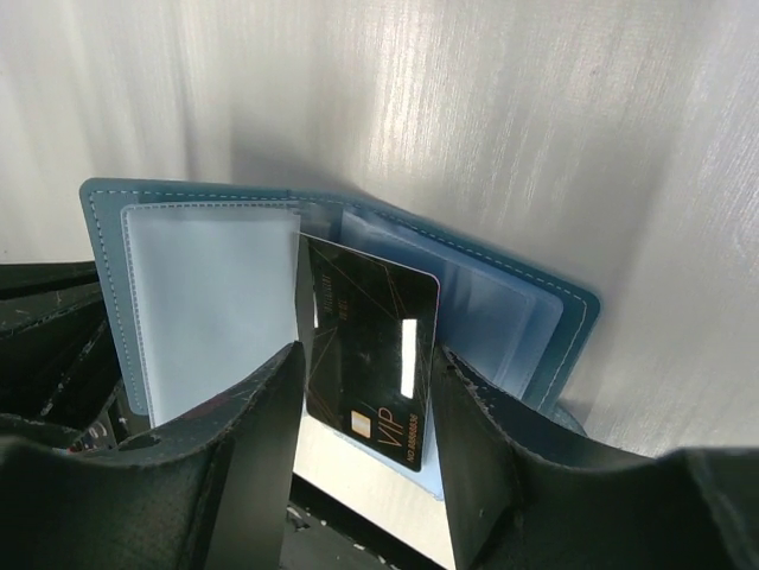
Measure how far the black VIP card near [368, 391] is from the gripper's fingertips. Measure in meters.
0.021 metres.
